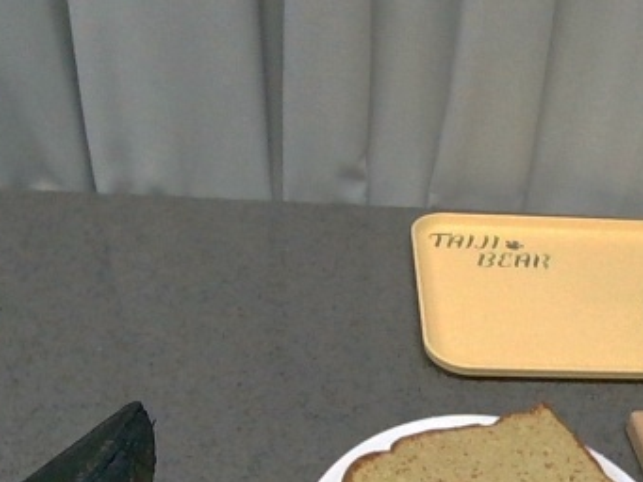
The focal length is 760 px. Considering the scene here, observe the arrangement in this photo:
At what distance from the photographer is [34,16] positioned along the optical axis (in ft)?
2.274

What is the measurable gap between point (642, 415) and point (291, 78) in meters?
0.412

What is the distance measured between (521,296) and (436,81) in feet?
0.700

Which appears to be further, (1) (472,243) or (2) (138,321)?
(1) (472,243)

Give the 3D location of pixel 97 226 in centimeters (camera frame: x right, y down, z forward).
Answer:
(-20.4, -1.2, 71.5)

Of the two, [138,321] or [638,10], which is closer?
[138,321]

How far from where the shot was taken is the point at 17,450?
1.529 ft

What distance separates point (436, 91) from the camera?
69.4 centimetres

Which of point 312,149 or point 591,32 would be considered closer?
point 591,32

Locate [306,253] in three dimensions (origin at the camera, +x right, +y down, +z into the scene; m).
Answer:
(-0.012, 0.012, 0.678)

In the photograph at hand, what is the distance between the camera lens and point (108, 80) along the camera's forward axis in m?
0.713

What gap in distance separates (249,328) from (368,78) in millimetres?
259

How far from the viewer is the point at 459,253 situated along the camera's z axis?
678mm

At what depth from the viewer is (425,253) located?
67.6 centimetres

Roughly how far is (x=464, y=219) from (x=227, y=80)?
10.05 inches

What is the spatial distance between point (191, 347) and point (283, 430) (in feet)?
0.372

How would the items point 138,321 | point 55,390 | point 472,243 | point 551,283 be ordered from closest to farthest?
point 55,390 → point 138,321 → point 551,283 → point 472,243

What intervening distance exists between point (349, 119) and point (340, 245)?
0.118 metres

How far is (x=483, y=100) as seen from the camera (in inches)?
26.96

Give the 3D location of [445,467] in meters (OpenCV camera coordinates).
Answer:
(0.061, 0.111, 0.358)

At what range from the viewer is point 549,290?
24.65 inches

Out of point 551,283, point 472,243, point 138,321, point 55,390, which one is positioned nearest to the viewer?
point 55,390

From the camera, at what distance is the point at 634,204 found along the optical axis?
73.8 cm
